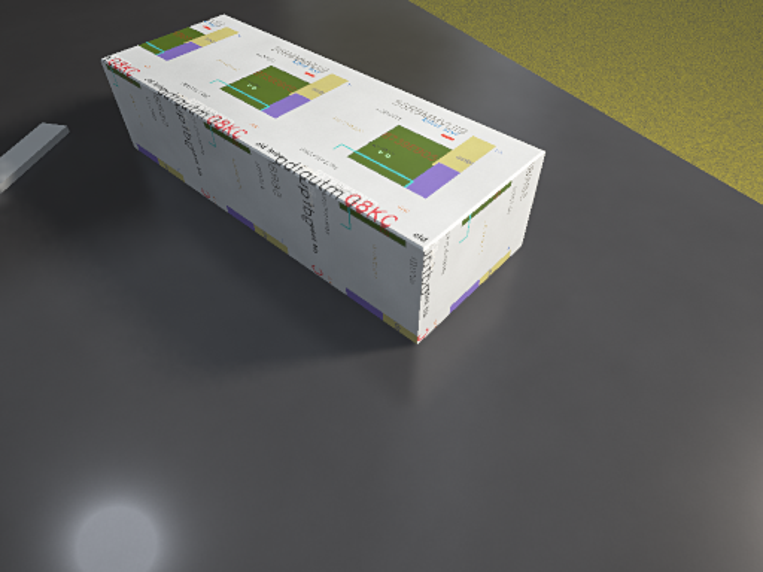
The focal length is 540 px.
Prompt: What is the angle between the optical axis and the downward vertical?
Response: 43°.

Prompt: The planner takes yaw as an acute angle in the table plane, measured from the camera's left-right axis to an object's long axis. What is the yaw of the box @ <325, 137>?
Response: 42°.

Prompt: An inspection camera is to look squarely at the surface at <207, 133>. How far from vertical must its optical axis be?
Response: 89°.

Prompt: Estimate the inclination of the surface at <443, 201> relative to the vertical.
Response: 90°.

